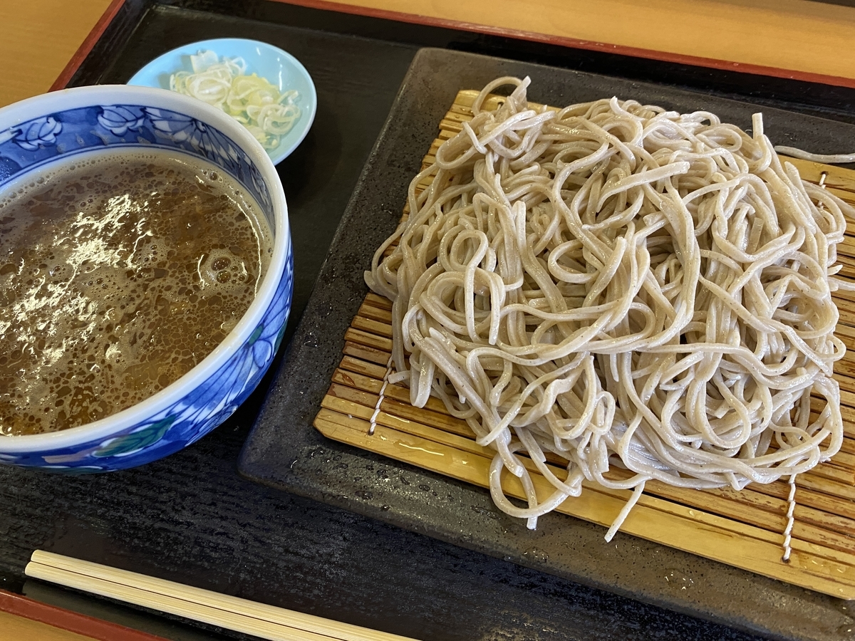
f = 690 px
Camera-to-soba noodle range in inches? Write numbers in words.
Answer: ten inches
What's the depth to the small blue dish in inches? Write numbers in words.
Answer: fourteen inches
How far is the sliced white scallion from where the picture was taken in inches? Write numbers in words.
Answer: thirteen inches
Depth reading at the surface at (551, 399) in inches? Write numbers in words.
Answer: ten inches
what depth is the surface at (352, 342) at
Measure in inches. Write numbers in words.
Answer: eleven inches
